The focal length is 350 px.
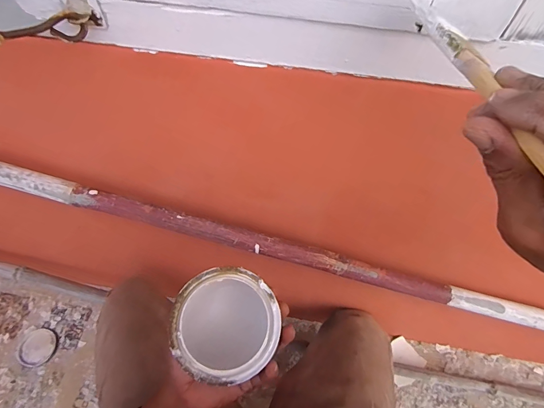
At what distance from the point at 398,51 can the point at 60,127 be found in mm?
698

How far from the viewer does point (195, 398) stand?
0.388 metres

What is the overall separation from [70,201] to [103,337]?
29.6 centimetres

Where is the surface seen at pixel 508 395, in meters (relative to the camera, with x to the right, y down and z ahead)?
(0.564, 0.457, 0.830)

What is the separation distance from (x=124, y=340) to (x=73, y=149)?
444 millimetres

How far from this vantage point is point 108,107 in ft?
2.459

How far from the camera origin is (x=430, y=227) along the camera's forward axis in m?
0.572

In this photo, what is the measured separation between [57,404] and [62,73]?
0.738m

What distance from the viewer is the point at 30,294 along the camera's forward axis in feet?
3.108

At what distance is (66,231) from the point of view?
1315mm

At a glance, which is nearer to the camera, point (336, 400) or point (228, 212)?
point (336, 400)

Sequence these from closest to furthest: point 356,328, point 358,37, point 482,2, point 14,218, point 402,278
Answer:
point 482,2, point 358,37, point 402,278, point 356,328, point 14,218

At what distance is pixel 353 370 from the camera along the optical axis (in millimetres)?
635

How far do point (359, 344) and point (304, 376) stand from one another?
12.5 cm

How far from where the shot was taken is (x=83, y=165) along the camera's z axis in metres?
0.822

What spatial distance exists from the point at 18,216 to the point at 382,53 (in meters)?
1.432

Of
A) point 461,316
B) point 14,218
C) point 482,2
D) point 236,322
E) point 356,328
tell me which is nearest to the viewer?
point 482,2

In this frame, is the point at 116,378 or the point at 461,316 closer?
the point at 116,378

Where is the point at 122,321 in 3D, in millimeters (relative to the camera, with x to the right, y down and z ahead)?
(-276, 219, 637)

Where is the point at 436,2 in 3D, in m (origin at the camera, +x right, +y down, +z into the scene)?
(0.119, -0.146, 0.251)

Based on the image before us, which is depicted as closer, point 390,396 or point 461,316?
point 390,396

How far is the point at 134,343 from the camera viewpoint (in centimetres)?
60.7

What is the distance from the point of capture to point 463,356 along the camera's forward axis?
884mm
